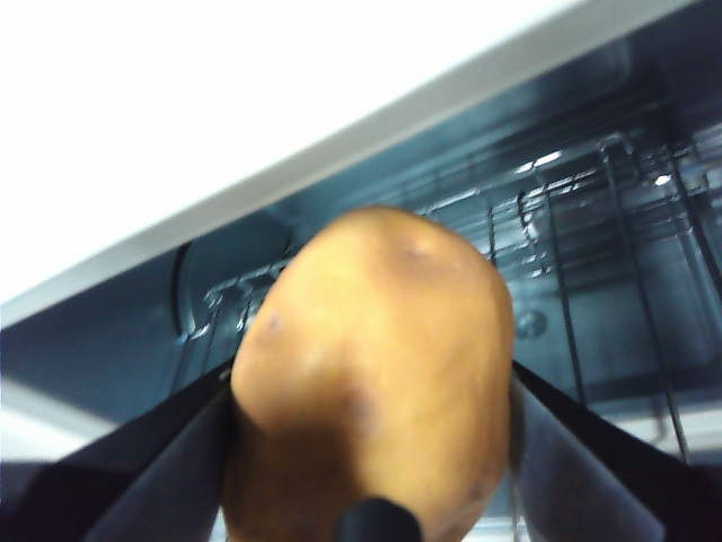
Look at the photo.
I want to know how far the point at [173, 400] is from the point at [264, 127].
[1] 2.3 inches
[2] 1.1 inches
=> 1
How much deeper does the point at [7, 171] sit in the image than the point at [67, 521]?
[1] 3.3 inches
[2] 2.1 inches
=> 1
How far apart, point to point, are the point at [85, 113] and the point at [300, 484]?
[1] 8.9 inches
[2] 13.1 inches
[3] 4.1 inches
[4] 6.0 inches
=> 3
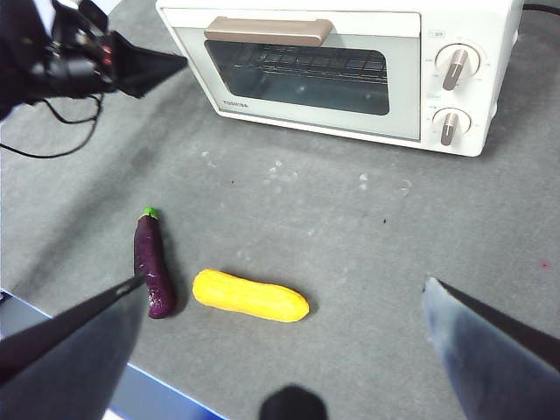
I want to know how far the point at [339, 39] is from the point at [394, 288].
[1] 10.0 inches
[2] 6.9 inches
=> 1
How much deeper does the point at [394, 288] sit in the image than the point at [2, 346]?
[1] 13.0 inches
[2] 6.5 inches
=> 1
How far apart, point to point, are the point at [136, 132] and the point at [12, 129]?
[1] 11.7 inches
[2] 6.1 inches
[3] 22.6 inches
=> 1
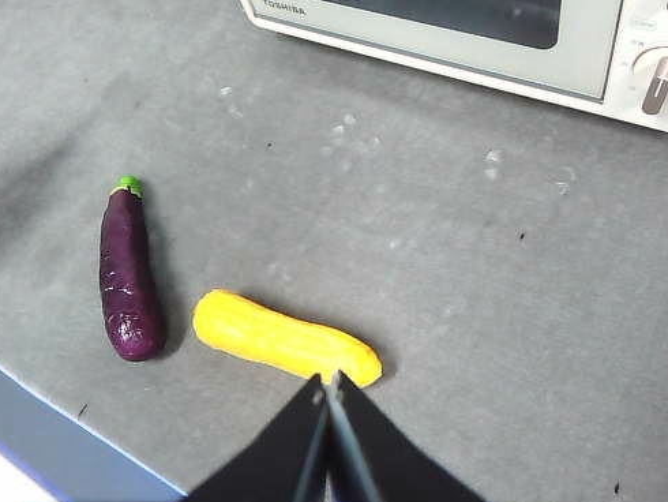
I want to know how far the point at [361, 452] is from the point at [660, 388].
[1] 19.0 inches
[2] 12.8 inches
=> 2
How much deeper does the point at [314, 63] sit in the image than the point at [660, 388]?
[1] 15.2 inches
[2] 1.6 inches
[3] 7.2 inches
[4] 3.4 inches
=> 3
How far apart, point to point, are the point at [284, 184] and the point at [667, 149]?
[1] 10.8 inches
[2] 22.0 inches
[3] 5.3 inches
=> 1
